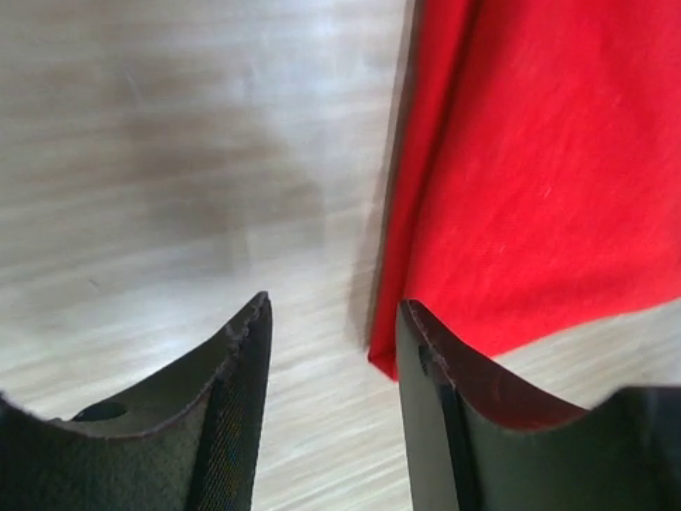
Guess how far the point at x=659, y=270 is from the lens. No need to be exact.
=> Somewhere near 262 millimetres.
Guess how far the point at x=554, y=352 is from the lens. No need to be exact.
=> Somewhere near 279 millimetres.
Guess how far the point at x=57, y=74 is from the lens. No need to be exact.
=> Somewhere near 110 millimetres.
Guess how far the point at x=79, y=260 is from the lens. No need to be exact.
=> Somewhere near 136 millimetres.
